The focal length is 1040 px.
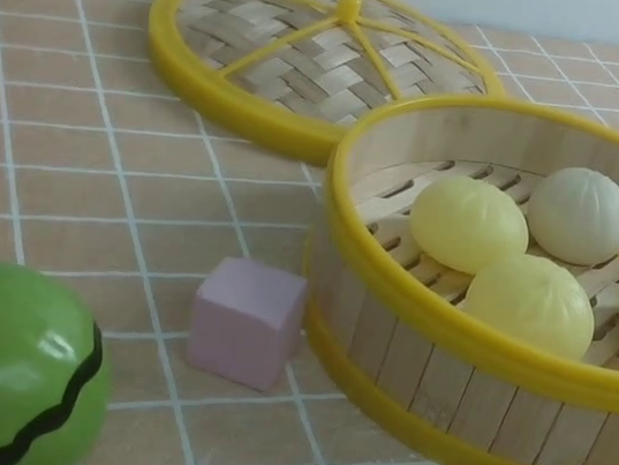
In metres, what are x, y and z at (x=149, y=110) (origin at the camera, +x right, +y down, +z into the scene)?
(-0.084, -0.064, 0.579)

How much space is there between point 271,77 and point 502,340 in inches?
10.62

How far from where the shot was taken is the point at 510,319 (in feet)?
1.310

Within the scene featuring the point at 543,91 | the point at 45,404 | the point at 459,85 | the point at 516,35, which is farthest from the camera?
the point at 516,35

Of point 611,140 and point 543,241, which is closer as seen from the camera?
point 543,241

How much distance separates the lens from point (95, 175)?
51.6 cm

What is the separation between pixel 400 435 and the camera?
40.8 centimetres

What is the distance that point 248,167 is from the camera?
0.553 m

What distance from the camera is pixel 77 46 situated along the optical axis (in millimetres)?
618

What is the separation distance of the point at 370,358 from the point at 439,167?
0.529ft

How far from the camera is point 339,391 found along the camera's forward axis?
42.7 cm

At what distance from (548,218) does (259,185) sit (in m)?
0.150

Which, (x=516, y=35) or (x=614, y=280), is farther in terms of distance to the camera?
(x=516, y=35)

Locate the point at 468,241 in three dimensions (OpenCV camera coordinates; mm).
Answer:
(69, 4, 448)

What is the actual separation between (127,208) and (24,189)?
1.75 inches

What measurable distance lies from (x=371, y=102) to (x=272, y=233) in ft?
0.404

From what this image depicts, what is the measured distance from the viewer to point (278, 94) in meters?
0.584

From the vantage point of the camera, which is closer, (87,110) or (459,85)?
(87,110)

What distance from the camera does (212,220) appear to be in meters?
0.507

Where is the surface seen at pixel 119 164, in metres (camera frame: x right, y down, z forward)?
(-0.092, -0.033, 0.531)

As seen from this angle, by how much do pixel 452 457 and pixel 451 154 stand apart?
0.647 feet

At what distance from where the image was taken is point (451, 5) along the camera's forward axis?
0.778 meters

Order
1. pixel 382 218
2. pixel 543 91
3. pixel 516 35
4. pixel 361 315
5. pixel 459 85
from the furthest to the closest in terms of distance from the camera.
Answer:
pixel 516 35 > pixel 543 91 > pixel 459 85 > pixel 382 218 > pixel 361 315
